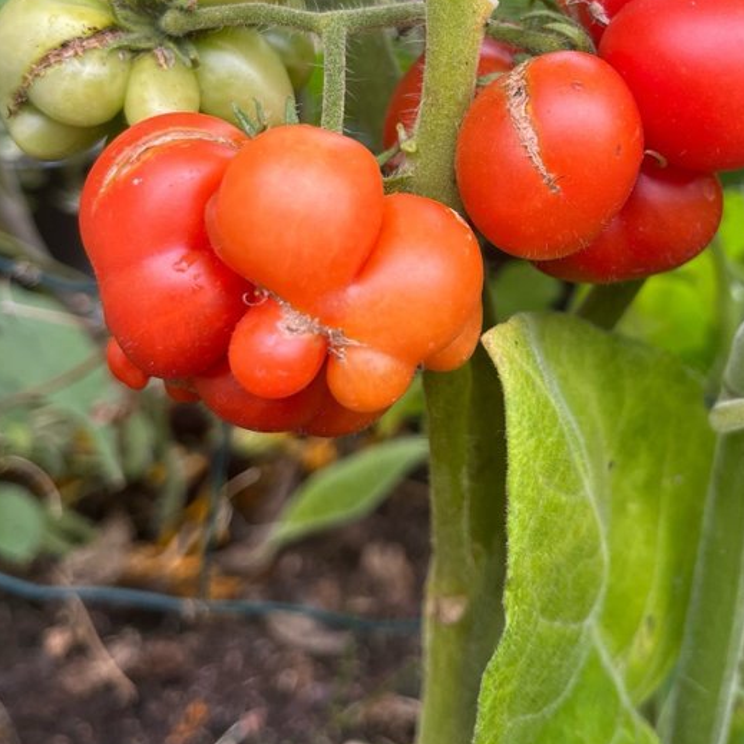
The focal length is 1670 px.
What's the range from the camera to the point at 539,80? [inches] Answer in JSON.
=> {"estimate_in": 12.2}
Estimate how far from the lens the tomato cluster at 273,274 is. [inches] Answer in JSON.
=> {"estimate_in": 11.5}
Distance of the tomato cluster at 273,274 relative to the point at 304,284? [inches] Answer in JSON.
=> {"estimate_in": 0.2}
